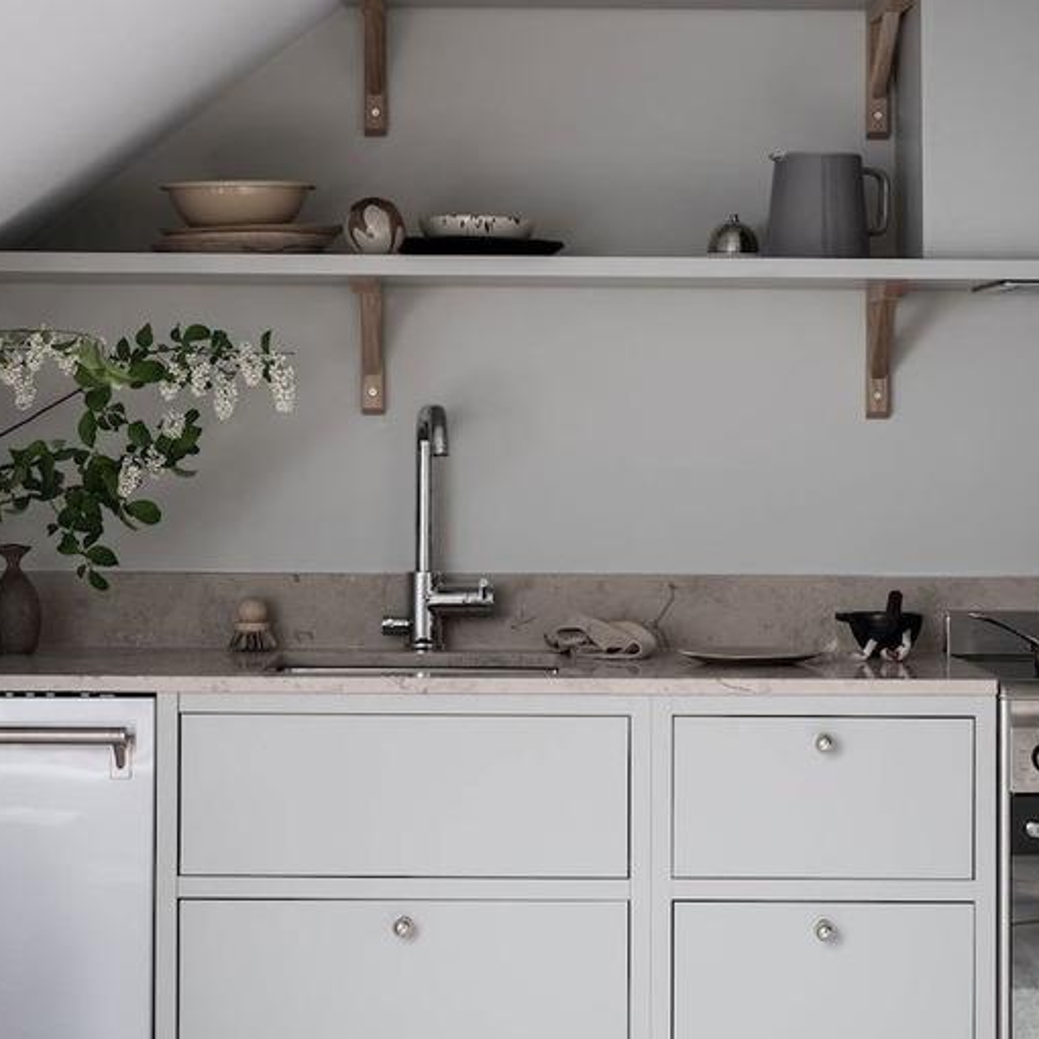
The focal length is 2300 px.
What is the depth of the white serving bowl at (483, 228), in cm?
333.2
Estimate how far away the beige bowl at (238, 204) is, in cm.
333.2
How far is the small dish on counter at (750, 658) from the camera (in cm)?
332.8
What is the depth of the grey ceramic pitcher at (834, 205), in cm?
339.8
